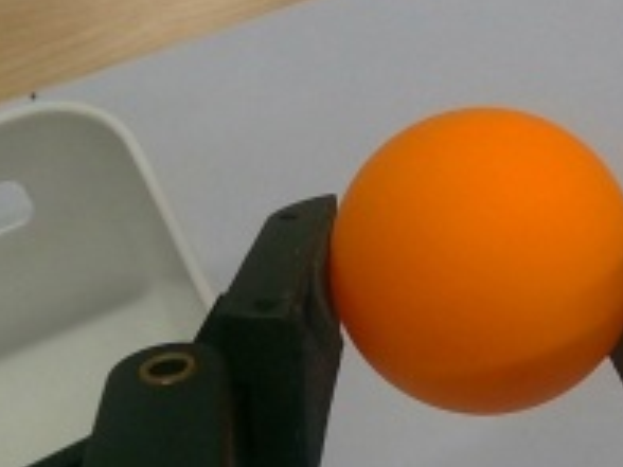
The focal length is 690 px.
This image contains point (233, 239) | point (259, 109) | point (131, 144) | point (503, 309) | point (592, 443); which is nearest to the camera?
point (503, 309)

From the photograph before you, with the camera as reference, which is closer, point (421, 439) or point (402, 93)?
point (421, 439)

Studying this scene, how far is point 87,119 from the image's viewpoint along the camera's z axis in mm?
179

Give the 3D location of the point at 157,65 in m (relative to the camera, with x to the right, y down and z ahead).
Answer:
(-0.066, -0.074, 0.315)

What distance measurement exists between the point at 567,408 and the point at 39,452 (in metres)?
0.183

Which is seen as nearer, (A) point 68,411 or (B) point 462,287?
(B) point 462,287

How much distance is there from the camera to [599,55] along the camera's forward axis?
1.068 ft

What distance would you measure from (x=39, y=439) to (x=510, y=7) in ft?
0.914

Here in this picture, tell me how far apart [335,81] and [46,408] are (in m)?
0.176

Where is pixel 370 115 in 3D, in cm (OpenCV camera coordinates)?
(2.7, -5.2, 30.5)

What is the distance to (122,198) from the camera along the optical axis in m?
0.205

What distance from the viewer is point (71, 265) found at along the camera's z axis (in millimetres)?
230

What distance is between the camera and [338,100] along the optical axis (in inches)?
12.15

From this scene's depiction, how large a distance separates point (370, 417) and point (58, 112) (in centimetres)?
14.3

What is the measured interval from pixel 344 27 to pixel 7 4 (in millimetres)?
158

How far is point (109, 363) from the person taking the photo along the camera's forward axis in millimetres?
251

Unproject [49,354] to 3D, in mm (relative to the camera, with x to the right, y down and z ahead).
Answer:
(-89, 42, 250)

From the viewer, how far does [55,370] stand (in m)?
0.249

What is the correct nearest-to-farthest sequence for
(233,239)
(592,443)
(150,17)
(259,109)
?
1. (592,443)
2. (233,239)
3. (259,109)
4. (150,17)

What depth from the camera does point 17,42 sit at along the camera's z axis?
335mm

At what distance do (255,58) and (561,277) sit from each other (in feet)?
0.859

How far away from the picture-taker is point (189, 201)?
286 mm

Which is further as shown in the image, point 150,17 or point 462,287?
point 150,17
